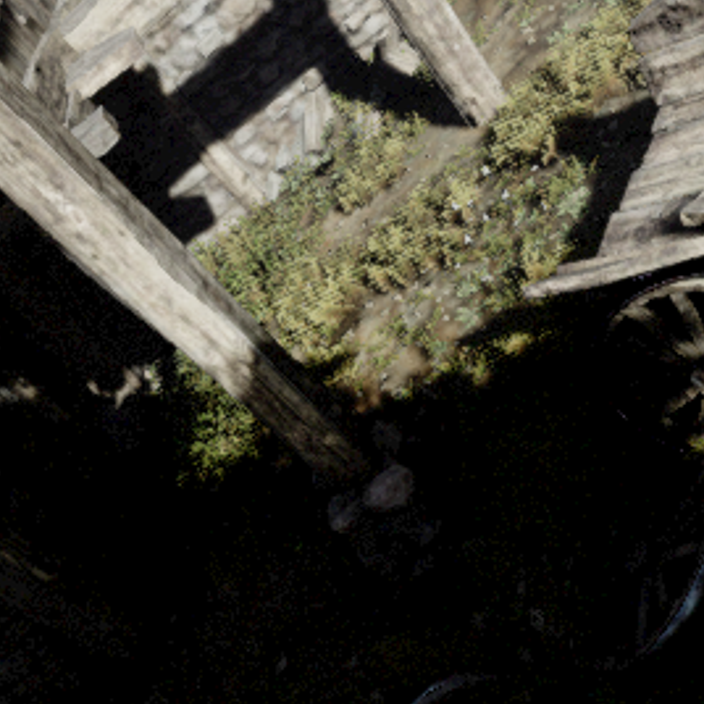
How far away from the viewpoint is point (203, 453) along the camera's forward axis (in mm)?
7049

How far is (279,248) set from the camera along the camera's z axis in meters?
9.06

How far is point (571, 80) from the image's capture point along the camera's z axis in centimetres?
695

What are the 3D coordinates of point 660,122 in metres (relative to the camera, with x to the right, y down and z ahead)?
(1.83, -1.34, 5.09)

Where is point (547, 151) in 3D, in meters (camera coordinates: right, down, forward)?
(1.54, -1.55, 6.73)

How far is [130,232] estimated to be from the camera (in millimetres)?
3673

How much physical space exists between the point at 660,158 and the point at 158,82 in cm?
589

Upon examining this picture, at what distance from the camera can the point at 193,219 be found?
9.99 meters

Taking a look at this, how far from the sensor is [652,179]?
4.79 meters

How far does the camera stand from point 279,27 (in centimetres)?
907

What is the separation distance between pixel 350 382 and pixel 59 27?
3.54 meters

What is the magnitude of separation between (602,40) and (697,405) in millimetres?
3624

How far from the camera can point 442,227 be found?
23.6 ft

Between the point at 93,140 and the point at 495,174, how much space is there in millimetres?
3511

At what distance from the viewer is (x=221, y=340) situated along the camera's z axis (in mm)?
4058

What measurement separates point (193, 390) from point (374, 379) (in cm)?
265

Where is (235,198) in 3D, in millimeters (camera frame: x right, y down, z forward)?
(-1367, -1755, 9960)

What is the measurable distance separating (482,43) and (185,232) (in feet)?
13.0
